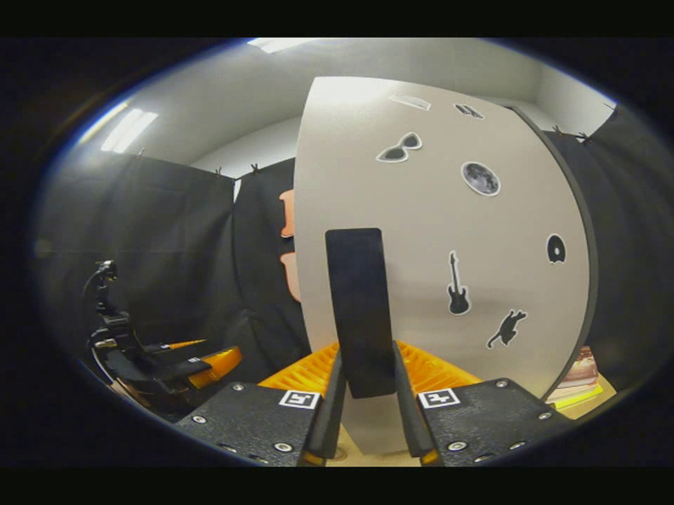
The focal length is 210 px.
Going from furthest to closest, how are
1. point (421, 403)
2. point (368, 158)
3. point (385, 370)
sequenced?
point (368, 158) → point (385, 370) → point (421, 403)

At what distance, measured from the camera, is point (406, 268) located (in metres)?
0.153

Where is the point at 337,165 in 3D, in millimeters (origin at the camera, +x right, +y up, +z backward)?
(-2, 84, -166)

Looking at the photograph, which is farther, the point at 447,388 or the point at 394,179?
the point at 394,179

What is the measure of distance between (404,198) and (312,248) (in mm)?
83

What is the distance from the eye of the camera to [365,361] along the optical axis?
0.388ft

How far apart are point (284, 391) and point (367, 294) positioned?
7.8 cm

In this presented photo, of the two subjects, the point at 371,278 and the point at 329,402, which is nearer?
the point at 329,402

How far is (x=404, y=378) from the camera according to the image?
8.3 centimetres

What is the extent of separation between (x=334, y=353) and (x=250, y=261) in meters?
0.846

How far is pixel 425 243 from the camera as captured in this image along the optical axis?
152mm

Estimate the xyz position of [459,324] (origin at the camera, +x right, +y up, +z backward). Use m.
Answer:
(0.099, -0.066, -0.143)

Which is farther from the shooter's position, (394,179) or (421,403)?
(394,179)

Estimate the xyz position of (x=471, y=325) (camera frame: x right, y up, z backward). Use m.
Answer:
(0.111, -0.068, -0.141)

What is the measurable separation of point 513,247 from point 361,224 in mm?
140

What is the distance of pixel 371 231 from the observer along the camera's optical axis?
0.125m

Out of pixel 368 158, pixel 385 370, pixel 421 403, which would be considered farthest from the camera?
pixel 368 158

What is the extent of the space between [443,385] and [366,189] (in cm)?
15.9

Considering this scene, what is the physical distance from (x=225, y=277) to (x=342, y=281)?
0.895 m

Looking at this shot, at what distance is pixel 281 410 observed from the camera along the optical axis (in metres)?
0.054

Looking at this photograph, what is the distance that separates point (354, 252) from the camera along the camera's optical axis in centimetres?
12.4

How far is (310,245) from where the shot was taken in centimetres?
16.4

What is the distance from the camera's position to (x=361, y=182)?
16.2 cm
